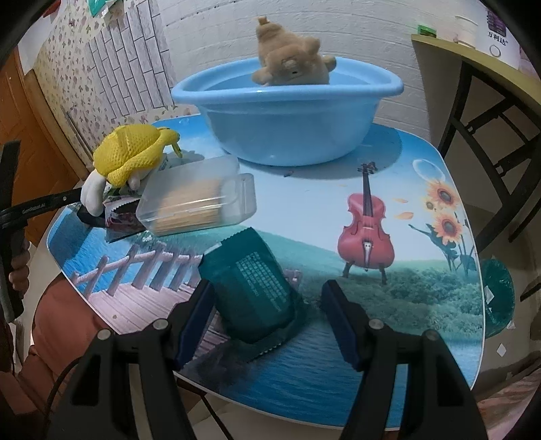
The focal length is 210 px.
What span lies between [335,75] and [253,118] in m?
0.204

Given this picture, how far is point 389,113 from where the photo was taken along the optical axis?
1.871 feet

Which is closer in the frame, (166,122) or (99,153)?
(99,153)

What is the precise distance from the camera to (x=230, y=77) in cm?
24.9

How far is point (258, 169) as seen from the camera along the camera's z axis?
8.27 inches

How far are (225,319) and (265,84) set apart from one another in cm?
15.1

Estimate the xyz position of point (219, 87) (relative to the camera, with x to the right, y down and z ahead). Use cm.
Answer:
(-6.9, -20.0, 23.9)

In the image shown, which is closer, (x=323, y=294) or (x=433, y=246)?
(x=323, y=294)

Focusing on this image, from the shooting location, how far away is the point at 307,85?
10.5cm

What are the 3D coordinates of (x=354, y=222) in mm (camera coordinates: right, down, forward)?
(70, -4, 158)

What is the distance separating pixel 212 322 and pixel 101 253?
0.151 m

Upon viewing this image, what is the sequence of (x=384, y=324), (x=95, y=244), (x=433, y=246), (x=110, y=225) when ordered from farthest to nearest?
(x=95, y=244) > (x=110, y=225) > (x=433, y=246) > (x=384, y=324)

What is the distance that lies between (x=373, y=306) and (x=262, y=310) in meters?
0.072

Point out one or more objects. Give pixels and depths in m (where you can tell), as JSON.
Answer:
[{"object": "bench", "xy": [422, 304], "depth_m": 0.109}, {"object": "dark green packet", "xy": [252, 287], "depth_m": 0.124}, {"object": "clear plastic box", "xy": [197, 199]}, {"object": "yellow mesh hat", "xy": [130, 157]}, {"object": "crumpled dark wrapper", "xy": [120, 218], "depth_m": 0.154}, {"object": "tan plush animal", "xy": [290, 64], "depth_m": 0.093}]

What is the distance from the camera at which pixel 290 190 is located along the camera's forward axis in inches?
7.35

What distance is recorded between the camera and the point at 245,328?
0.368ft

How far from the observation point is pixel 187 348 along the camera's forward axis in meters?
0.068

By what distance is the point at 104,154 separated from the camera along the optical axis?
148 millimetres
